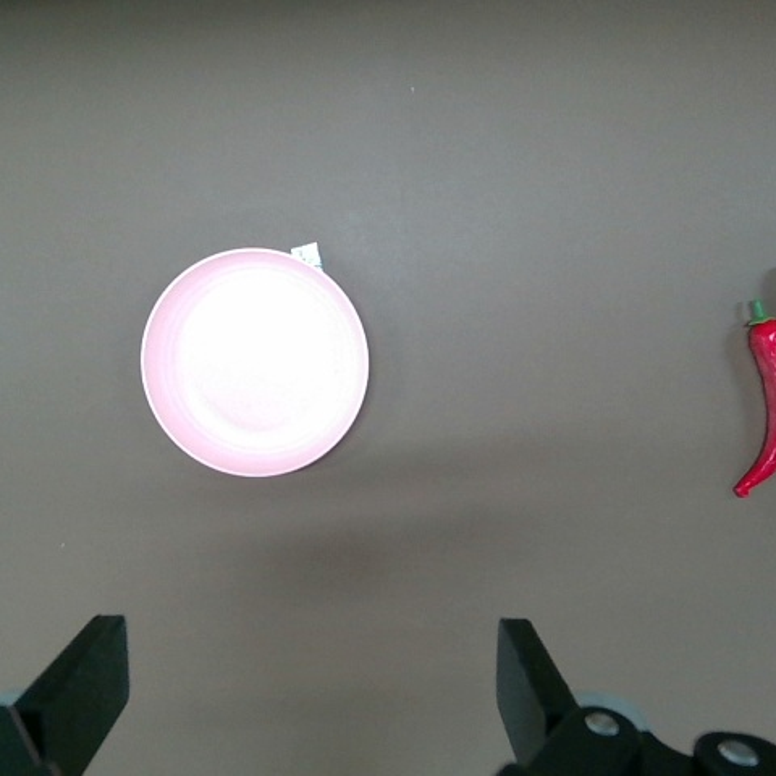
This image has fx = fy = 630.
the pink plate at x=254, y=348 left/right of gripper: left
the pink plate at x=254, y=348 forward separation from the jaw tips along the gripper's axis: 0.39 metres
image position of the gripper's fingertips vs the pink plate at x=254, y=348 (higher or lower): lower
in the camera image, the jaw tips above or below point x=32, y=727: above
